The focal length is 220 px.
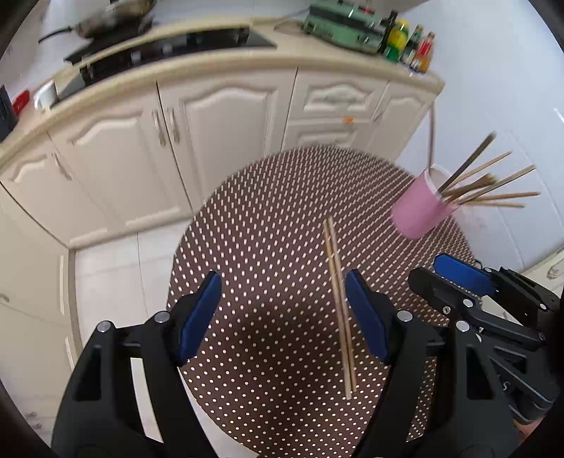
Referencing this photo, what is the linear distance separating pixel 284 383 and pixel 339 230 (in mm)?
230

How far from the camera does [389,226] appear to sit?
1.113 ft

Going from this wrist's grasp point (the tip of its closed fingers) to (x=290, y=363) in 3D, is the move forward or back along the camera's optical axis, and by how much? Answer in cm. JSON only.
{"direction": "forward", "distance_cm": 8.7}

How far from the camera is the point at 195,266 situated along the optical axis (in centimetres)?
26.2

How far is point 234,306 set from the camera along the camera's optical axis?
0.246 metres

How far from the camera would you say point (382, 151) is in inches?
43.24

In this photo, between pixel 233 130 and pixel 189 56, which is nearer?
pixel 189 56

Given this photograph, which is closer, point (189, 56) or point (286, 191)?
point (286, 191)

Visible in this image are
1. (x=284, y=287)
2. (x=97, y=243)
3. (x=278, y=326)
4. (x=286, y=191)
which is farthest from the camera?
(x=97, y=243)

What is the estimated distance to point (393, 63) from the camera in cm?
71.6

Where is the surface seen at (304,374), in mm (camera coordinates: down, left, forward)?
(188, -25, 210)

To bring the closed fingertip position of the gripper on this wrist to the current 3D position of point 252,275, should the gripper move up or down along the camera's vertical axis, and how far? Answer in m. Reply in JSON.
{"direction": "down", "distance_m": 0.040}

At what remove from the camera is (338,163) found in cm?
39.7

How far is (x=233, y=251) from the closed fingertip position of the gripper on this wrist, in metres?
0.165

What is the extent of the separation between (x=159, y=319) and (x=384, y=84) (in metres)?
0.936

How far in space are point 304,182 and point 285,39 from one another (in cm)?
62.6

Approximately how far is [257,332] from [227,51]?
2.124 feet

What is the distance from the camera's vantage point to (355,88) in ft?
2.185

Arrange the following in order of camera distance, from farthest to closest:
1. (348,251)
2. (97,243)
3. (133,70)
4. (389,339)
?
(97,243)
(133,70)
(348,251)
(389,339)

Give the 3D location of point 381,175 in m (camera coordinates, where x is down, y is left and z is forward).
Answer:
(-0.084, -0.198, 0.401)

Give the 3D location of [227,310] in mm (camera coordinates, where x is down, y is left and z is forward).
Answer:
(113, 67, 242)

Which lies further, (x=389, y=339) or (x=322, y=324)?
(x=322, y=324)

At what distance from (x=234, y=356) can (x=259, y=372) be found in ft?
0.117

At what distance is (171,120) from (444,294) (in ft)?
2.256

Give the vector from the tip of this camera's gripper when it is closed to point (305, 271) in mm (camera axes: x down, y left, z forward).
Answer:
(37, -31, 150)

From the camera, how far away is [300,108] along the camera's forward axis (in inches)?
26.96

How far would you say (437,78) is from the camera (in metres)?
0.732
